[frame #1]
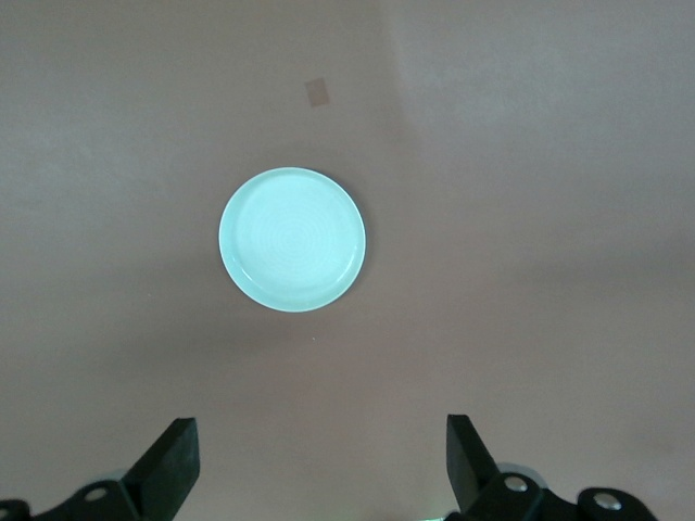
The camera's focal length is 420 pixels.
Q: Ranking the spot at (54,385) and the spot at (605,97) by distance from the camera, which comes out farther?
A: The spot at (54,385)
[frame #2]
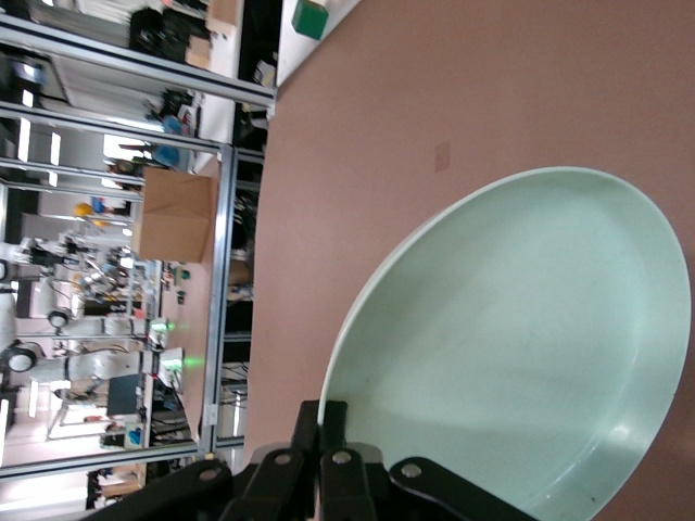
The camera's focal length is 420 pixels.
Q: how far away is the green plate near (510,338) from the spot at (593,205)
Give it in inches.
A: Approximately 2.5 inches
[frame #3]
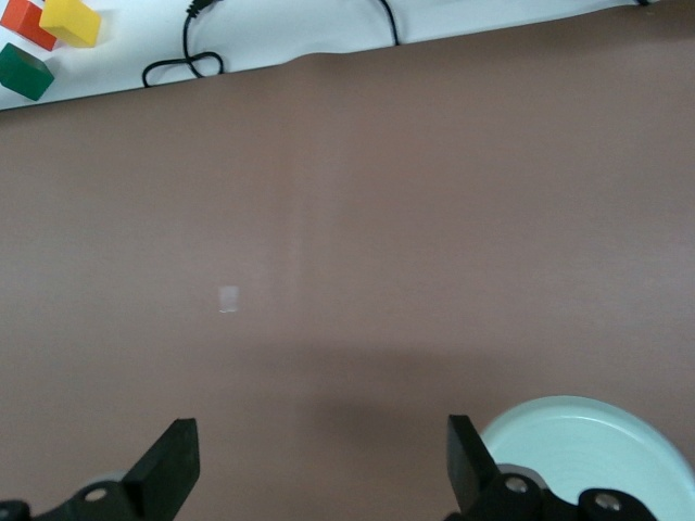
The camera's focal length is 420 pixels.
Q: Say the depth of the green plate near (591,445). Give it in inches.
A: Approximately 13.0 inches
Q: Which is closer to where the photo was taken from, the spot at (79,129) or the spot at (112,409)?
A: The spot at (112,409)
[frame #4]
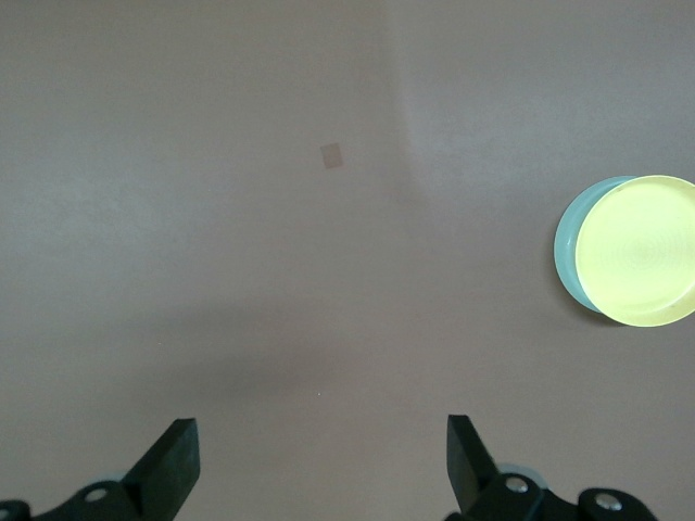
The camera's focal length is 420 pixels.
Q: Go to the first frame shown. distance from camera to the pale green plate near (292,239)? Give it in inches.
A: Approximately 21.4 inches
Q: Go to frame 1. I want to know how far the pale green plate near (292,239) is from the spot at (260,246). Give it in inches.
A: Approximately 1.7 inches
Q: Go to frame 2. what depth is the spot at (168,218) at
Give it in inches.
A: Approximately 60.7 inches
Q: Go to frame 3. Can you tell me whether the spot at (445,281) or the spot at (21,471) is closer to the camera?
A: The spot at (445,281)
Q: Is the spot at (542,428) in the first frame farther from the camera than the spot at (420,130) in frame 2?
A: Yep
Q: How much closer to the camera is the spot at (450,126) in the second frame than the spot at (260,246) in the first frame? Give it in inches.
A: 4.7 inches
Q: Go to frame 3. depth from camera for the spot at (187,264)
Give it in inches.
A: Approximately 20.2 inches
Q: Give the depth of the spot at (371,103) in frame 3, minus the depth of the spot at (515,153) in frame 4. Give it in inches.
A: -3.2 inches
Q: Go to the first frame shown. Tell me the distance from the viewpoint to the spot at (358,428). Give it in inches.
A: Approximately 24.1 inches
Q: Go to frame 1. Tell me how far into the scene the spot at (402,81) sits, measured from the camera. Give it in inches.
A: Approximately 19.8 inches
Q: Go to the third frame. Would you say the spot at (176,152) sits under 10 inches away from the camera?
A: Nope
